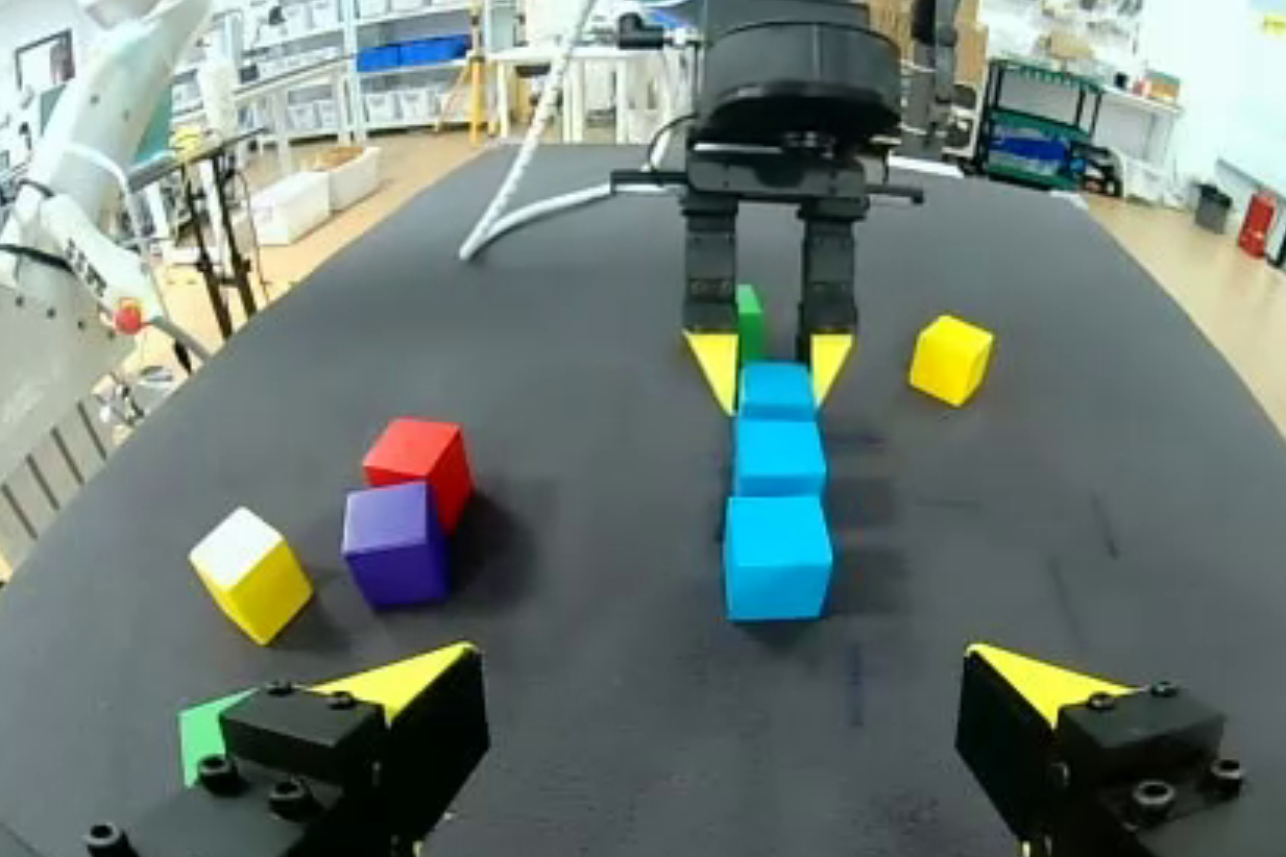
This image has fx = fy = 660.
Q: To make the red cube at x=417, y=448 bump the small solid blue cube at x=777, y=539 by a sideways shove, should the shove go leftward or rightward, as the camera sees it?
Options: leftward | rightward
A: rightward
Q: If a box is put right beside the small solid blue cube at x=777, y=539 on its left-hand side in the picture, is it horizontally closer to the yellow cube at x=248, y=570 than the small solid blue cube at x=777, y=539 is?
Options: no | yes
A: yes
